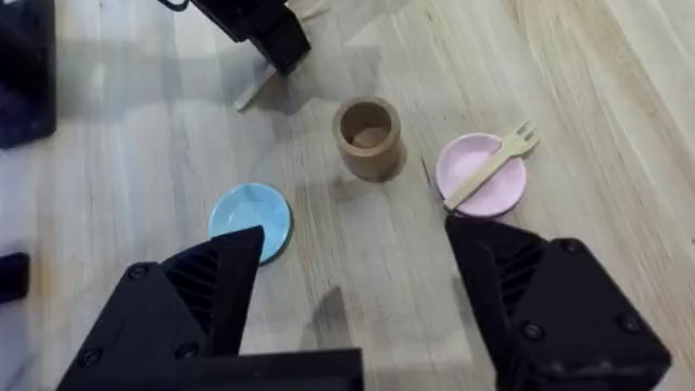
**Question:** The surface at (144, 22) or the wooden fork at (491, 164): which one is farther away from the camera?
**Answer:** surface at (144, 22)

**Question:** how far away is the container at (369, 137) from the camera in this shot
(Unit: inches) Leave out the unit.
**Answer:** 15.0

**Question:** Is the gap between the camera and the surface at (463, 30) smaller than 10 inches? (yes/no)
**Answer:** No

